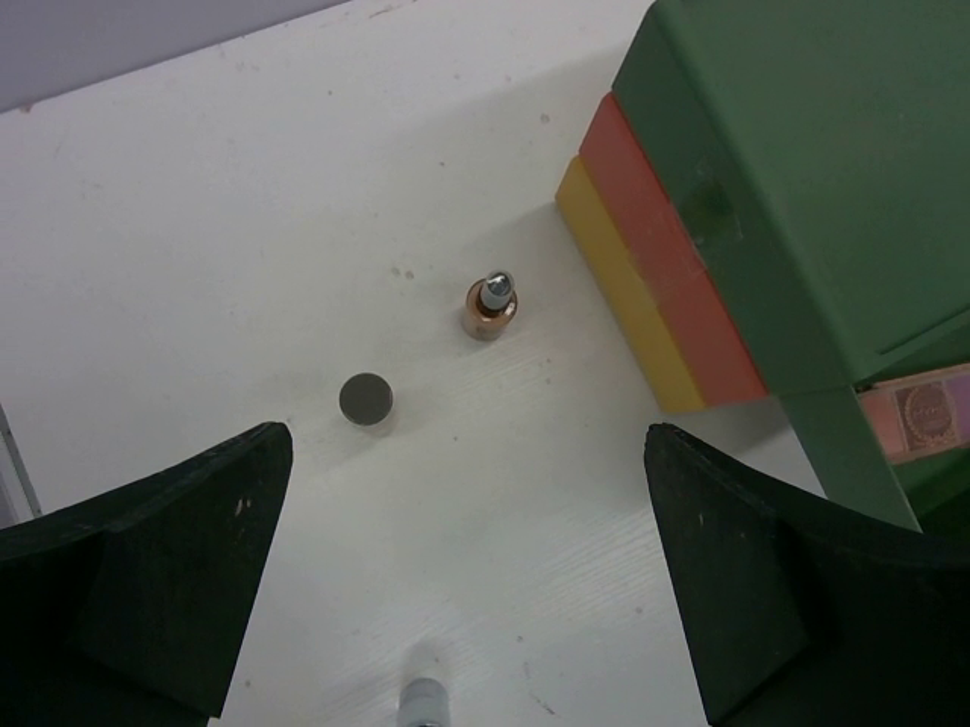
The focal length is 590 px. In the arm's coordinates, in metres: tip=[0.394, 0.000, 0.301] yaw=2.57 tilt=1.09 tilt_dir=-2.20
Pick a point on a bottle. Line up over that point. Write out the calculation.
Bottle: at (422, 705)
Going straight down, the gripper lands at: (438, 474)
Gap right in the picture: about -0.010 m
Gap up in the picture: about -0.149 m
Picture right, in the arm's axes = (cos(yaw), sin(yaw)) = (cos(2.57), sin(2.57)) = (-0.841, 0.541)
Picture up, in the arm's axes = (-sin(yaw), cos(yaw)) = (-0.541, -0.841)
Move = gap right * picture right + gap up * picture up = -0.010 * (-0.841, 0.541) + (-0.149) * (-0.541, -0.841) = (0.089, 0.120) m
Goal = tip + move = (0.394, 0.000) + (0.089, 0.120) = (0.483, 0.120) m
Length of the move = sqrt(0.089^2 + 0.120^2) = 0.149 m
Lined up before the move (within 0.02 m)? 0.149 >= 0.02, so no
